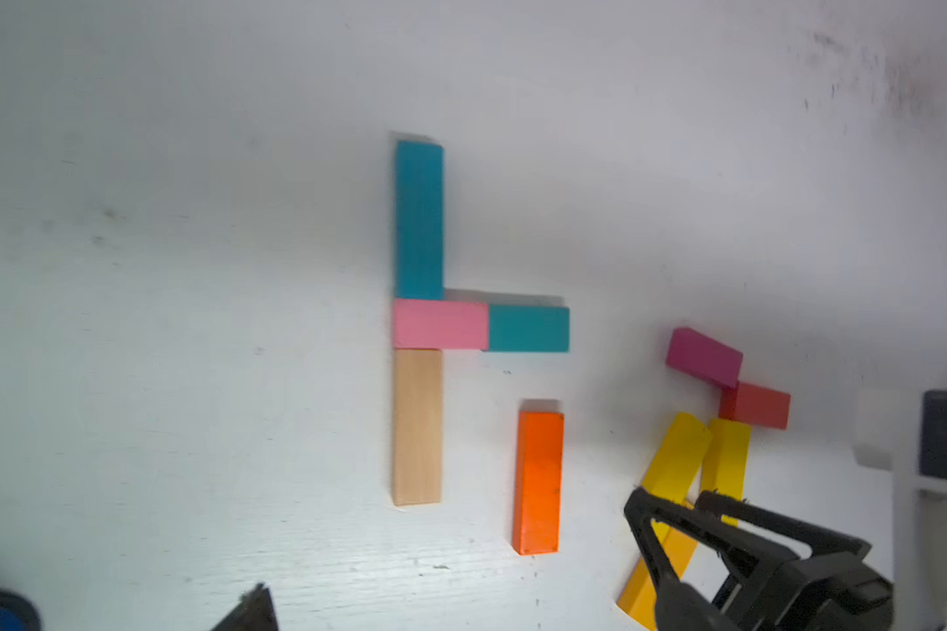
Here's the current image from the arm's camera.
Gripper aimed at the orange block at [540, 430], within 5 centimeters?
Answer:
nope
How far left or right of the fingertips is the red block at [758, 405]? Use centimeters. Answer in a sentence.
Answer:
The lateral move that lines the hand up with the red block at [758, 405] is 23.0 centimeters to the right.
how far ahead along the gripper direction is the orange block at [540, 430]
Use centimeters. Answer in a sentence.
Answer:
Only counting the approach direction, the orange block at [540, 430] is forward of the fingertip plane by 18.1 centimeters.
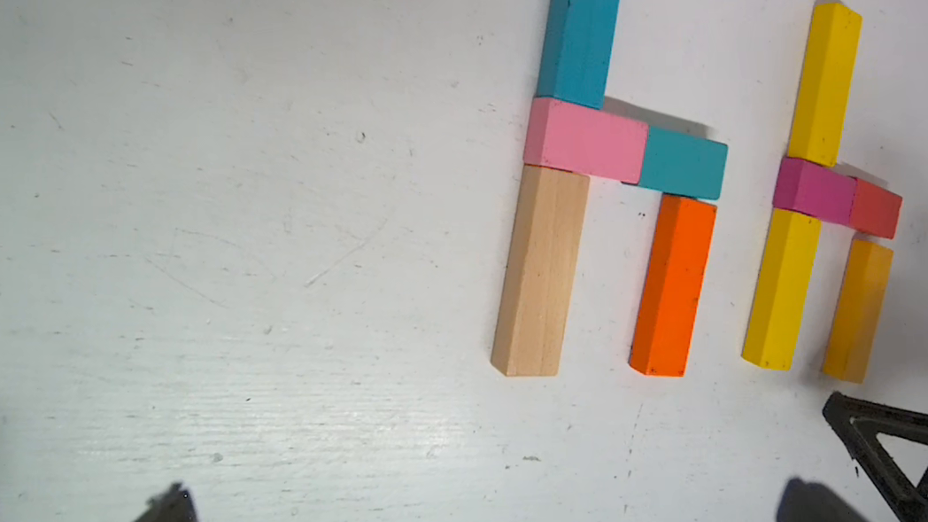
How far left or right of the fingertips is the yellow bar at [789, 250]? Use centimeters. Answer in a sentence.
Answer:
The lateral move that lines the hand up with the yellow bar at [789, 250] is 17.5 centimeters to the right.
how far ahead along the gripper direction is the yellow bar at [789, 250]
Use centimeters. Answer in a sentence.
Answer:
Only counting the approach direction, the yellow bar at [789, 250] is forward of the fingertip plane by 24.2 centimeters.
